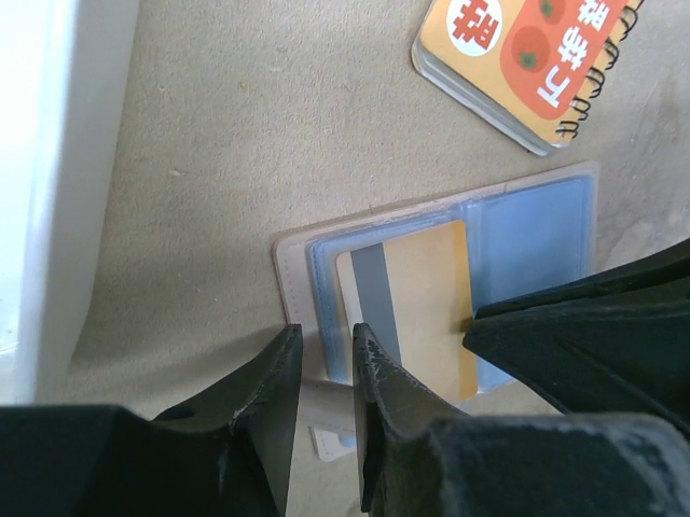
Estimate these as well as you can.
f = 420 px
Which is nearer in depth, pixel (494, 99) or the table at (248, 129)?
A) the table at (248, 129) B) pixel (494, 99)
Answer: A
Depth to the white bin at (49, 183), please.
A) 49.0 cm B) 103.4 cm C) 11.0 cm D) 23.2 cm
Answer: C
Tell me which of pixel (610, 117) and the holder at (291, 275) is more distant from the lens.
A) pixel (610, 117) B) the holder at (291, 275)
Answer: A
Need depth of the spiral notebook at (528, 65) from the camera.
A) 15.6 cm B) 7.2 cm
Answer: A
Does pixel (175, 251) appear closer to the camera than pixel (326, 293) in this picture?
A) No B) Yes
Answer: B
